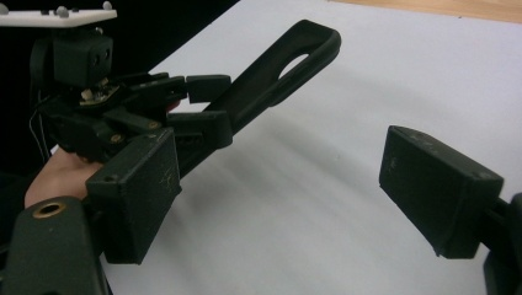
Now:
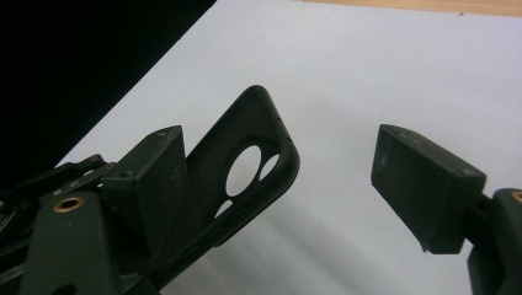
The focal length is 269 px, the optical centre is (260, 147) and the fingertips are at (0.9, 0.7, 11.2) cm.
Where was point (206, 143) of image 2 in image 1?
[258, 64]
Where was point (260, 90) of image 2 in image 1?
[307, 24]
